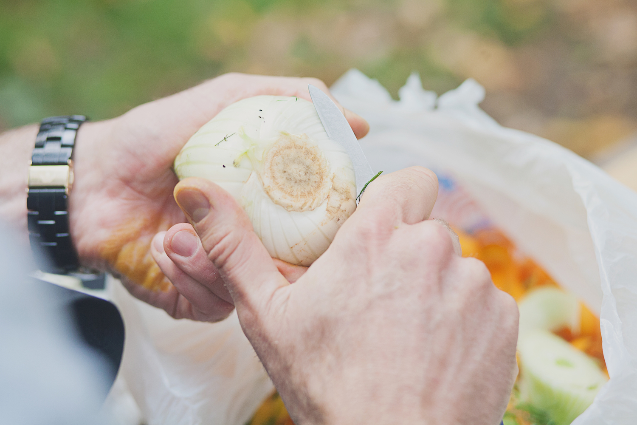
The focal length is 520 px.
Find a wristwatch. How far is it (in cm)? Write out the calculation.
Position in the image: (52, 193)
Endpoints: (51, 272), (54, 117)
Size in pixels = √((54 − 51)² + (272 − 117)²) = 155 px
Physical size ≈ 7.4 cm
Depth = focal length × physical size / size in pixels = 520 × 7.4 / 155 = 24.8 cm
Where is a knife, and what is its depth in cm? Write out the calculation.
Position in the image: (342, 135)
Endpoints: (310, 84), (367, 182)
Size in pixels = √((367 − 310)² + (182 − 84)²) = 113 px
Physical size ≈ 4.5 cm
Depth = focal length × physical size / size in pixels = 520 × 4.5 / 113 = 20.7 cm
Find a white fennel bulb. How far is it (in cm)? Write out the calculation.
Position in the image: (276, 172)
Endpoints: (216, 116), (337, 229)
Size in pixels = √((337 − 216)² + (229 − 116)²) = 166 px
Physical size ≈ 6.3 cm
Depth = focal length × physical size / size in pixels = 520 × 6.3 / 166 = 19.7 cm
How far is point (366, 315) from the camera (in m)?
0.16
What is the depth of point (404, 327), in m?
0.16
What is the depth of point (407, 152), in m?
0.33
